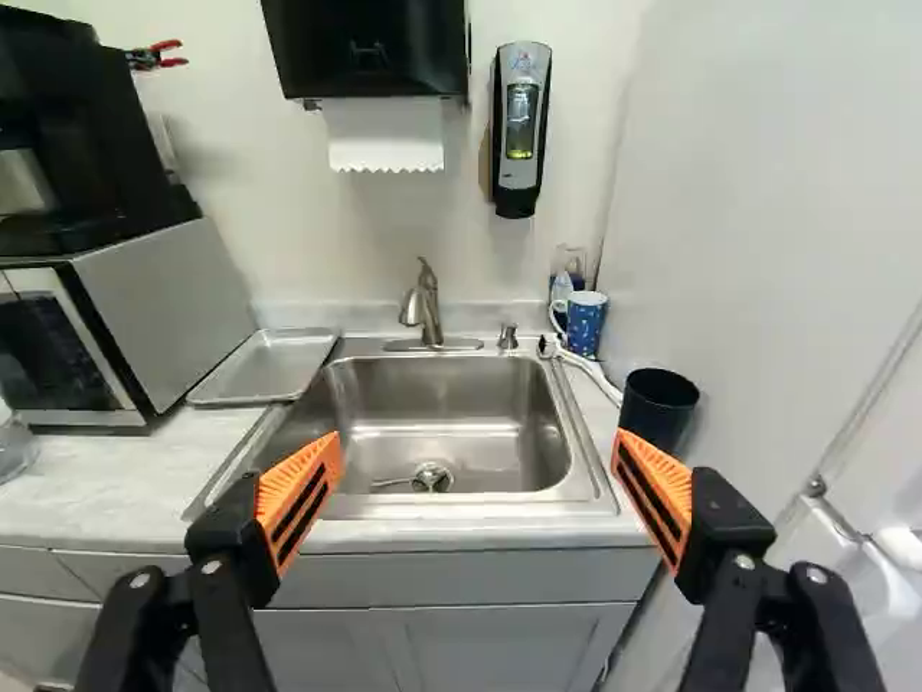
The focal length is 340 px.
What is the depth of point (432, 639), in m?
0.635
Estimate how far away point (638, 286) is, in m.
0.626
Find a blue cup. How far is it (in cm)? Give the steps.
Location: (587, 306)
Endpoints: (569, 349), (581, 291)
Size in pixels = sqrt((581 - 569)^2 + (349 - 291)^2) = 59 px
Actual size: about 13.5 cm
Distance from the camera = focal length * actual size / size in pixels = 340 * 13.5 / 59 = 77.8 cm
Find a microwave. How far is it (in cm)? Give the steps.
Location: (110, 330)
Endpoints: (105, 246), (141, 426)
Size in pixels = sqrt((141 - 105)^2 + (426 - 246)^2) = 184 px
Actual size: about 30.2 cm
Distance from the camera = focal length * actual size / size in pixels = 340 * 30.2 / 184 = 55.8 cm
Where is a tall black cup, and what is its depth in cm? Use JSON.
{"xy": [654, 410], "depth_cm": 43.3}
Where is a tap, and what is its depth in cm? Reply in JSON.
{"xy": [421, 302], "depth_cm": 64.4}
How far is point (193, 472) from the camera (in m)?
0.545
